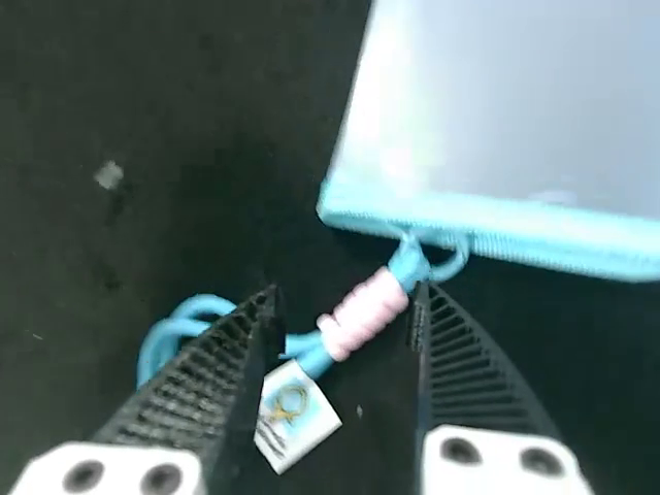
Q: Tell me the distance between point (102, 38) and the small tag @ (290, 413). Report lengths in metres. Answer in a sentence.
A: The vector from point (102, 38) to the small tag @ (290, 413) has a length of 0.237 metres.
Q: Tell me the distance between point (401, 306) and point (272, 113). Report lengths in metres. Answer in a sentence.
A: The vector from point (401, 306) to point (272, 113) has a length of 0.112 metres.
Q: Tell me the distance between point (420, 50) and point (519, 410). Report lengths in metres. Answer in a sentence.
A: The vector from point (420, 50) to point (519, 410) has a length of 0.160 metres.
Q: Tell me the distance between point (471, 144) and point (75, 77). Report lengths in metres. Answer in a sentence.
A: The vector from point (471, 144) to point (75, 77) has a length of 0.224 metres.
Q: Give me the range from the camera to the small tag @ (290, 413). Report lengths in metres. Answer in a sentence.
A: The distance between the lens and the small tag @ (290, 413) is 0.165 metres.
